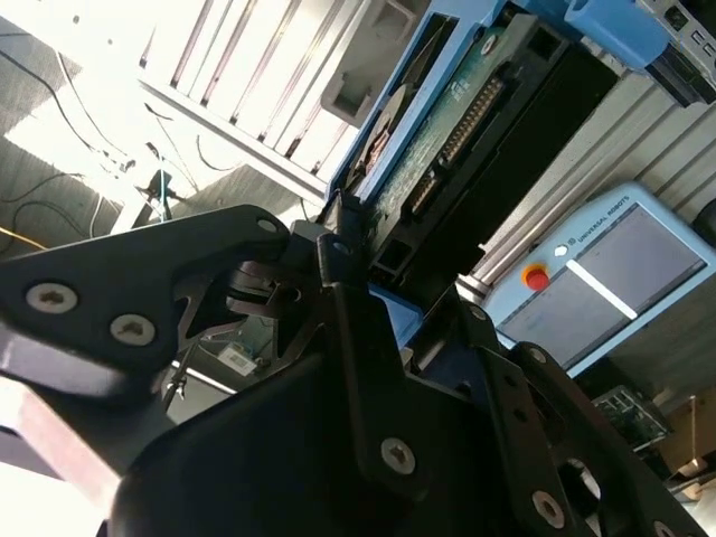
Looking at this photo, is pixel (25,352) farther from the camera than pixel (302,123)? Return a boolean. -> False
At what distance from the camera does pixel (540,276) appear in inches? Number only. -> 24.0
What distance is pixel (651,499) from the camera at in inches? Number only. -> 3.4
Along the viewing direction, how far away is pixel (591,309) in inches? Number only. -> 26.1
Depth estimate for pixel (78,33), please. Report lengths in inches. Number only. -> 20.1
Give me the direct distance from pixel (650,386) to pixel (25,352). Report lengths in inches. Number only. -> 94.5
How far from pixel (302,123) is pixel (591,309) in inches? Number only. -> 19.6
